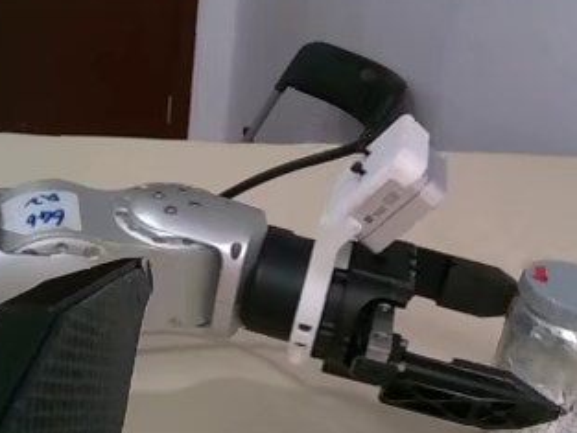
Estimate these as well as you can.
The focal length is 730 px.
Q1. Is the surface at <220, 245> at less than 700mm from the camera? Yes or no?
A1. Yes.

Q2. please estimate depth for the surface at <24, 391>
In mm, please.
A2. Looks like 66mm.

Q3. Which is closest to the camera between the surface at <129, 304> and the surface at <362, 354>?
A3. The surface at <129, 304> is closer.

